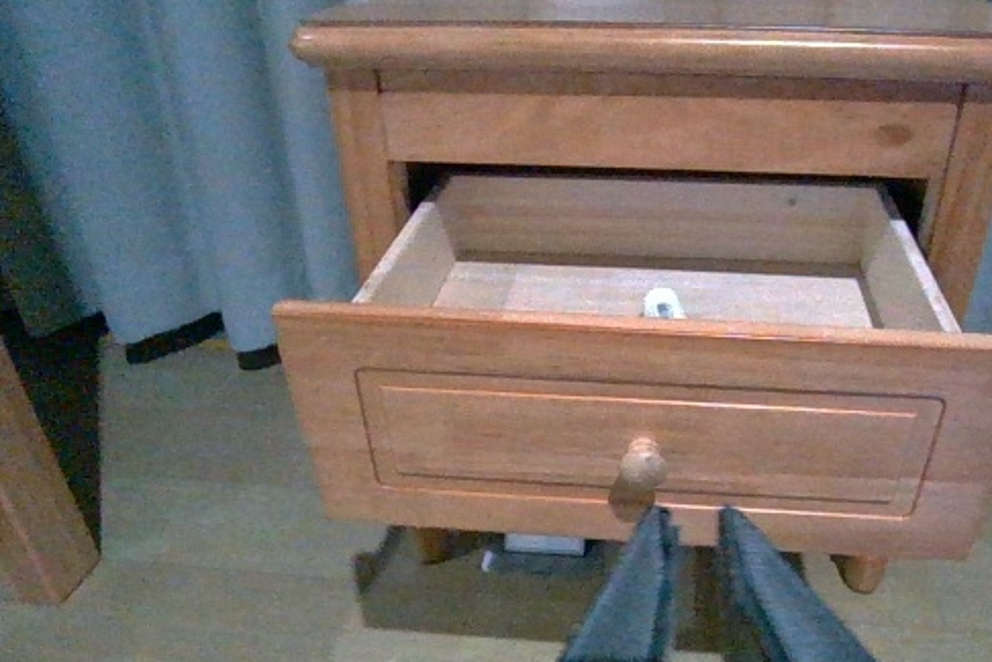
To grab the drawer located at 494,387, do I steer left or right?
Left!
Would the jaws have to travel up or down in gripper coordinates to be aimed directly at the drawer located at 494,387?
It's down.
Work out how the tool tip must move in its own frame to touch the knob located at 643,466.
It's 0.007 meters right, 0.181 meters down and 0.256 meters forward.
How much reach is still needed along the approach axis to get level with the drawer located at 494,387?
The drawer located at 494,387: 0.277 meters.
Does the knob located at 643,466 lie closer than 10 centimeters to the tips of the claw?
no
